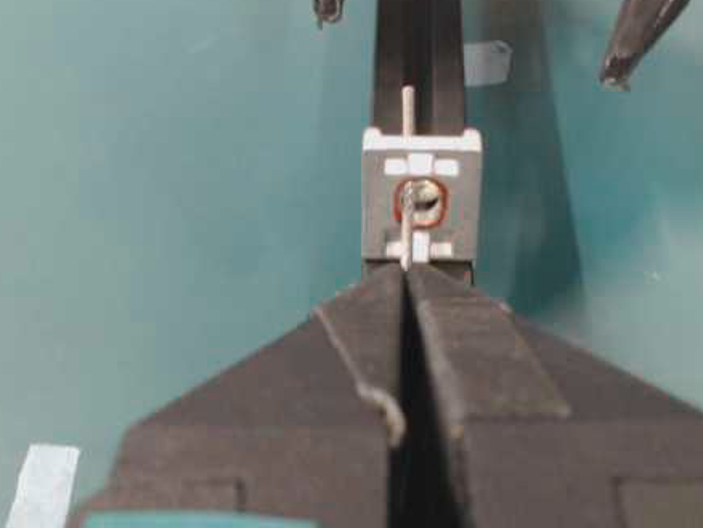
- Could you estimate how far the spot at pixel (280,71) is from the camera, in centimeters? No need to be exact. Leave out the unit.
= 27
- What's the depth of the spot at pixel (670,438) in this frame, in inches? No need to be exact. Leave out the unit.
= 3
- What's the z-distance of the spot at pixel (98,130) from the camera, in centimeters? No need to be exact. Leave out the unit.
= 26
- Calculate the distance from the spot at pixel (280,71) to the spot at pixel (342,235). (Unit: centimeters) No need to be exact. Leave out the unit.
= 6
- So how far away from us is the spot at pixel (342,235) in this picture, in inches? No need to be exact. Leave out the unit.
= 9
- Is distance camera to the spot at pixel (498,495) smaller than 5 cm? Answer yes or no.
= No
